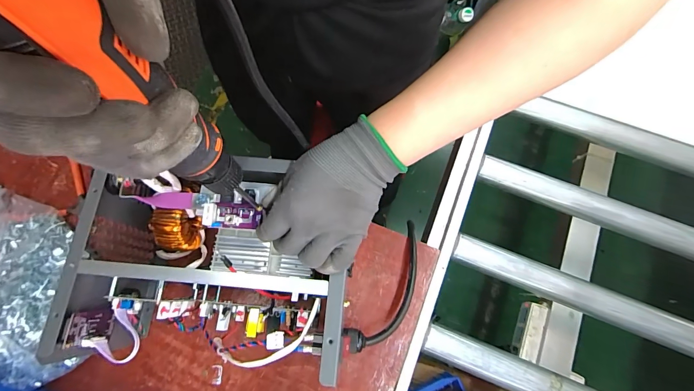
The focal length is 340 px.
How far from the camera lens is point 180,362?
1.447 ft

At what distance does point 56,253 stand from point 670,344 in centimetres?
89.5

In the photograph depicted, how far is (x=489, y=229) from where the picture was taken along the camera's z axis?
4.472 ft

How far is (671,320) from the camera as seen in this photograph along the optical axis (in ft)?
1.664

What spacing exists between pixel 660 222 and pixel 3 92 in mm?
758

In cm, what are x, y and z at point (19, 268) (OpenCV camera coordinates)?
(-42.7, 9.5, 44.8)

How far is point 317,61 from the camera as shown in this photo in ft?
1.350

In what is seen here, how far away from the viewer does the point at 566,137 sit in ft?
4.527

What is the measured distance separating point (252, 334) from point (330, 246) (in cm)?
17.5

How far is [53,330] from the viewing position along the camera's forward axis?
31.1 cm

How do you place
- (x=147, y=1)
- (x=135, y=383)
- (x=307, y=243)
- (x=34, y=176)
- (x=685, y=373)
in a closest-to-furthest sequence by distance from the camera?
1. (x=147, y=1)
2. (x=307, y=243)
3. (x=135, y=383)
4. (x=34, y=176)
5. (x=685, y=373)

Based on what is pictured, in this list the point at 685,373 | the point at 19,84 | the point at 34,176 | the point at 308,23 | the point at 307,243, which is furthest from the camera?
the point at 685,373

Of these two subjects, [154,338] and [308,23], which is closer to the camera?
[308,23]

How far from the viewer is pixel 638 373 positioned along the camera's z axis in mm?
1141

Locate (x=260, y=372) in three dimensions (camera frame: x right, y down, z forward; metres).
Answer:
(-0.110, 0.224, 0.436)

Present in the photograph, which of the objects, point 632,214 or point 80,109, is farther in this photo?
point 632,214

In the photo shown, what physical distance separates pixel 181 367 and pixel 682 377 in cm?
137.2

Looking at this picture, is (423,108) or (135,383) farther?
(135,383)

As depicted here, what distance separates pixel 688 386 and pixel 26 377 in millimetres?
1529

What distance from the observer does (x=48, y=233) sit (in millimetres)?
469

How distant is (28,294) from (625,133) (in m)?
0.972

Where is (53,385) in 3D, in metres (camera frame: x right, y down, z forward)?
(-0.369, 0.239, 0.432)

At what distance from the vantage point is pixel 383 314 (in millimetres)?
452
